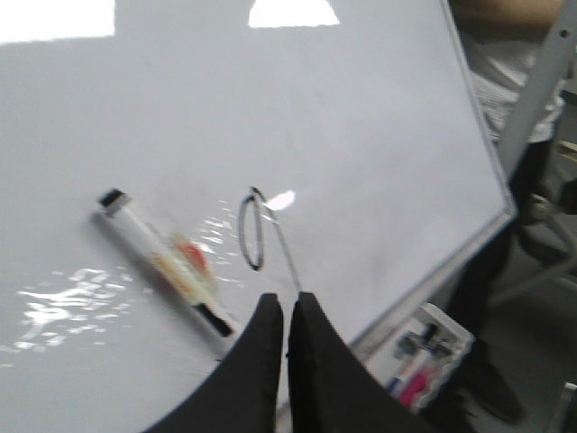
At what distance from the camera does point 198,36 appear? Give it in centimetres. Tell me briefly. Its depth is about 34.0 cm.
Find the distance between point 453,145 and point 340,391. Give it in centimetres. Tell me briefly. My estimate is 54.6 cm.
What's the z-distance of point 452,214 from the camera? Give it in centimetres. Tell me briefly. The depth is 54.3 cm.
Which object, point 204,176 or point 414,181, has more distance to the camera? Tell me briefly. That would be point 414,181.
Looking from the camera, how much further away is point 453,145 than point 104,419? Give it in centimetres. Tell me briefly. Something like 30.6 cm.
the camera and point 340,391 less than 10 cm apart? yes
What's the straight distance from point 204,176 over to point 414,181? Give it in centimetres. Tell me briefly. About 26.8 cm apart.
